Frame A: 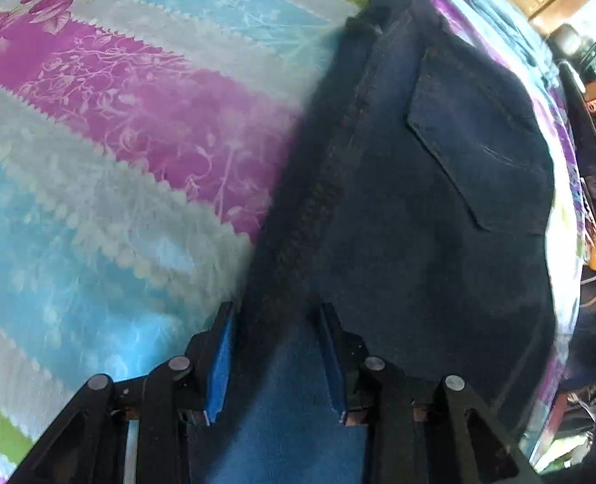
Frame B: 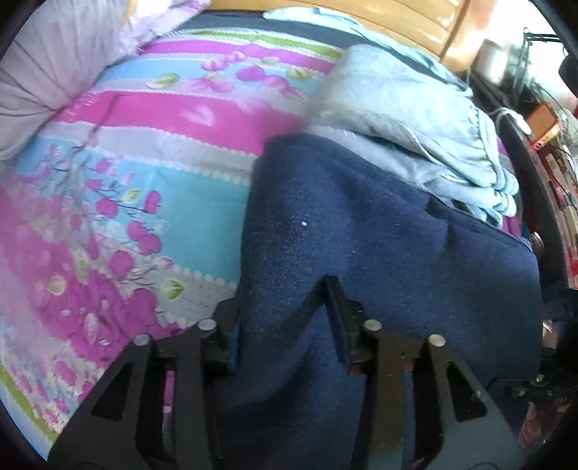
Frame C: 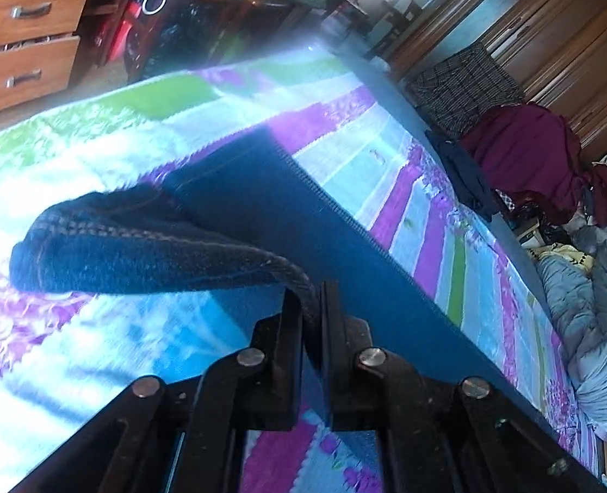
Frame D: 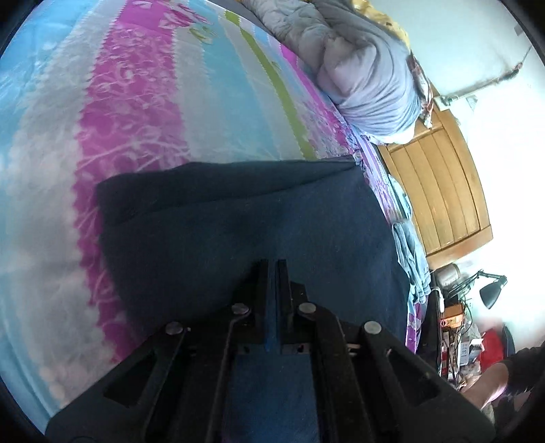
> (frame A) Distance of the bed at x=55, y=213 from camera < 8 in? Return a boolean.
True
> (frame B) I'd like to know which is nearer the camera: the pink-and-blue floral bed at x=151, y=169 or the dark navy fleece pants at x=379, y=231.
dark navy fleece pants
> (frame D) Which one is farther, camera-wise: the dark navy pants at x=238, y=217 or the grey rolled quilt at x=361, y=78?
grey rolled quilt
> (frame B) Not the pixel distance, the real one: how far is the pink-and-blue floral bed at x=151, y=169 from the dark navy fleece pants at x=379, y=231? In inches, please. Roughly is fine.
8
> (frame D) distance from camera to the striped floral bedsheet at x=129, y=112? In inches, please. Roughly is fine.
4
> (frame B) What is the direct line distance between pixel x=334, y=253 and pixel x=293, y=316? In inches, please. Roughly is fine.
2
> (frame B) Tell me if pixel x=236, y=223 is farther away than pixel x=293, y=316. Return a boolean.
True
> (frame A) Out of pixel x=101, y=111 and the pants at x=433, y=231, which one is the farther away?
pants at x=433, y=231
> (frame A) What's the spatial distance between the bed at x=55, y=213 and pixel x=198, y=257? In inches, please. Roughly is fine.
3
